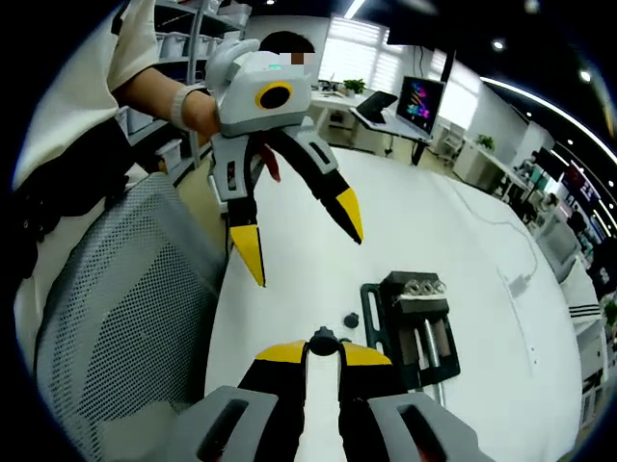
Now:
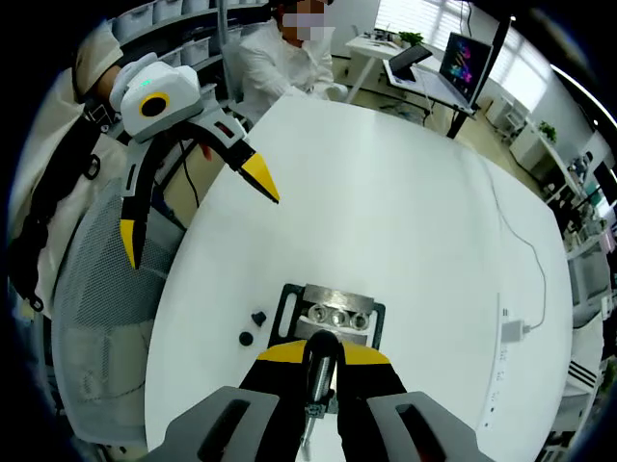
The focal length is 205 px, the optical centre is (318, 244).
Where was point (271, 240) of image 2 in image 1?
[331, 253]
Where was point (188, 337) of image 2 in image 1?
hidden
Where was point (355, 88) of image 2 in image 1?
hidden
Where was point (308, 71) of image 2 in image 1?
hidden
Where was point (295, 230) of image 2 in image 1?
[348, 243]
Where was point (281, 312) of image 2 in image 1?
[368, 309]
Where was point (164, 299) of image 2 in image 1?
[222, 333]
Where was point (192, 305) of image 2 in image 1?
[267, 330]
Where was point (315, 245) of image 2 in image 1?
[369, 252]
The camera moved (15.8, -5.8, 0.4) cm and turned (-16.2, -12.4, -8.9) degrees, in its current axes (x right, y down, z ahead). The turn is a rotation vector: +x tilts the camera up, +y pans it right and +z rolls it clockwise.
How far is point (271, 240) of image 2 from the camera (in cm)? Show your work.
Same point in image 1: (331, 253)
Lens distortion: small
With the camera's turn undone = (331, 253) rotated by (16.2, 12.4, 8.9) degrees = (381, 199)
Disparity in x = 381 - 271 = 110 px
Pixels from centre = 381 - 318 = 63 px
Depth = (focal length * move right - pixels from centre * move ahead) / disparity = (205 * 15.8 - 63 * 0.4) / 110 = (3239 - 25.2) / 110 = 3213.8 / 110 = 29.2 cm
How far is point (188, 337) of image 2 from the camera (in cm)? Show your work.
Same point in image 1: hidden, so can't triangulate
Depth by eye ≈ 21.7 cm
